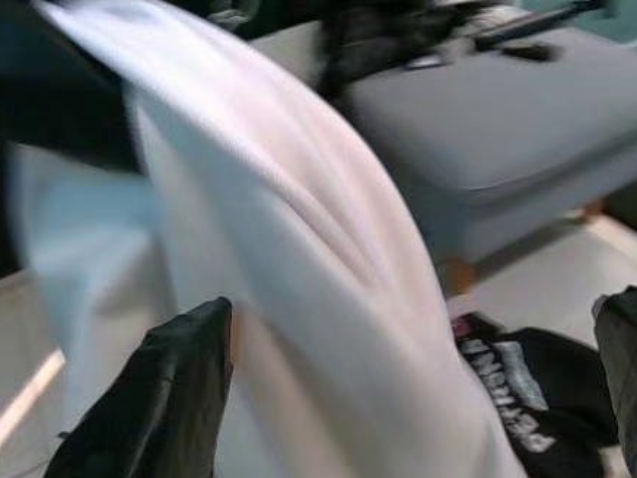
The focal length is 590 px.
[request] Can you see whether pixel (314, 70) or pixel (626, 418) is farther from the camera? Tell me briefly.
[reply] It's pixel (314, 70).
[request] Can you see whether pixel (610, 219) or the dark garment at (531, 395) is farther from the camera? Tell me briefly.
[reply] It's pixel (610, 219).
[request] Find the distance between pixel (592, 96) and the camera. Answer in cm. Tell me briefly.
[reply] Its depth is about 91.7 cm.
[request] How far from the camera would you say pixel (532, 378) is? Answer in cm. Tell me briefly.
[reply] It's 88.1 cm away.
[request] What's the distance to pixel (521, 163) from the camera position? Answer in cm. Tell me briefly.
[reply] Roughly 84.8 cm from the viewpoint.
[request] If I'm looking through this camera, how far away is pixel (541, 88)? Answer in cm. Tell me briefly.
[reply] Its depth is about 95.2 cm.
